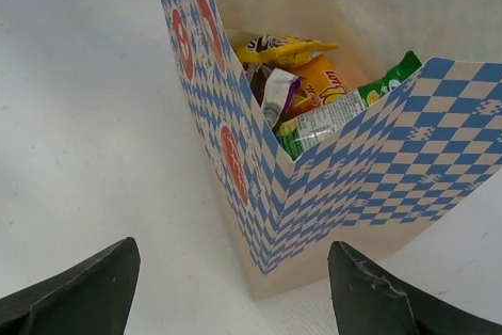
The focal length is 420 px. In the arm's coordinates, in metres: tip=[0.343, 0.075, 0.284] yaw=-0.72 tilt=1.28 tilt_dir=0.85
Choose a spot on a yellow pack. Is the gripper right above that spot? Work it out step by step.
Yellow pack: pixel (287, 53)
Spot straight below the gripper: (243, 328)
Offset right in the image ≈ 0.039 m
Offset up in the image ≈ 0.232 m
Image right, in the arm's axes = (cos(yaw), sin(yaw)) = (cos(-0.72), sin(-0.72)) = (0.752, -0.659)
Image up, in the arm's axes = (-sin(yaw), cos(yaw)) = (0.659, 0.752)
Move = offset right · image right + offset up · image up = 0.039 · (0.752, -0.659) + 0.232 · (0.659, 0.752) = (0.182, 0.149) m
Target = tip + move = (0.343, 0.075) + (0.182, 0.149) = (0.525, 0.224) m
Length of the move = √(0.182² + 0.149²) = 0.235 m
Lined up (within 0.02 m)? 0.235 ≥ 0.02, so no
